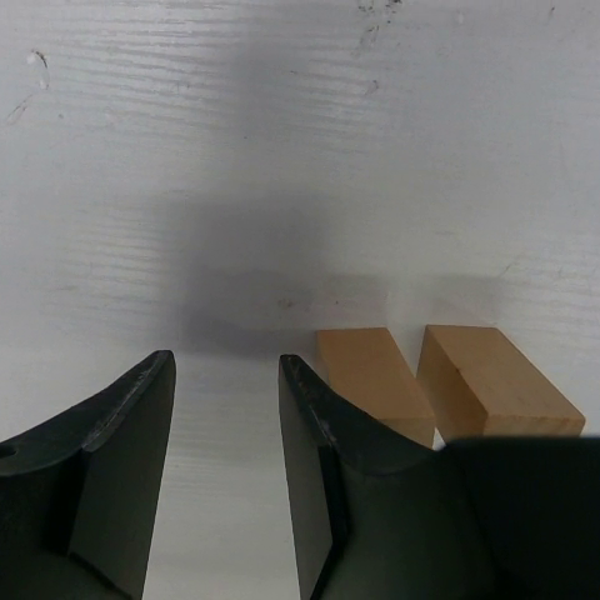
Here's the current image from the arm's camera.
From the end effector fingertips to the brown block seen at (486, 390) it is 7.3 centimetres.
